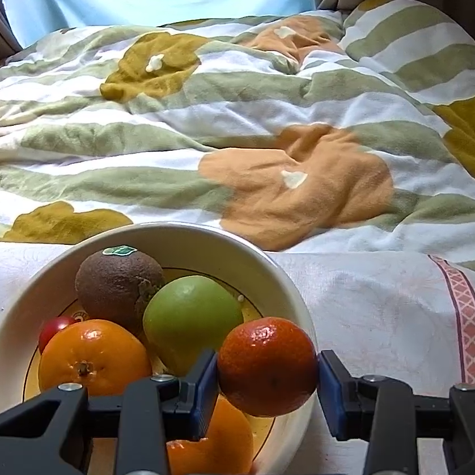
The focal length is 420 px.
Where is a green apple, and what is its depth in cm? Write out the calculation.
Location: (190, 316)
Opposite edges: (151, 346), (226, 291)
Apparent size = √((226 - 151)² + (346 - 291)²) = 93 px
True size ≈ 4.8 cm
Depth = focal length × true size / apparent size = 420 × 4.8 / 93 = 21.7 cm
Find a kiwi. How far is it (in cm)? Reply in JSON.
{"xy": [118, 280], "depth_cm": 23.1}
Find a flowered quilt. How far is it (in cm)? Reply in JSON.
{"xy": [367, 129], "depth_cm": 62.4}
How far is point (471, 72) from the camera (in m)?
0.71
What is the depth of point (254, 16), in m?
1.07
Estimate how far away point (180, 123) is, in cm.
72.4
